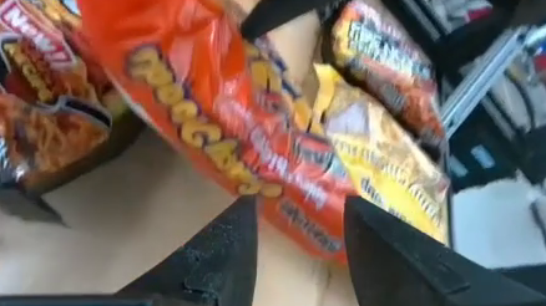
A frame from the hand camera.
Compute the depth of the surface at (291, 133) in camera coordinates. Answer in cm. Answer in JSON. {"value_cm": 14.8}
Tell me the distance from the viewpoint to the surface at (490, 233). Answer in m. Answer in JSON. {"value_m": 2.837}
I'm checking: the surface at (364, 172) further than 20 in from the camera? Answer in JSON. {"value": false}
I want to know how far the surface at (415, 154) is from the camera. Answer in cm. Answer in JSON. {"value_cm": 27.0}
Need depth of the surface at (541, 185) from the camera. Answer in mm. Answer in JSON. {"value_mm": 605}
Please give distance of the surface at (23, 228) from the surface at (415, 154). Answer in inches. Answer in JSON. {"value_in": 8.9}
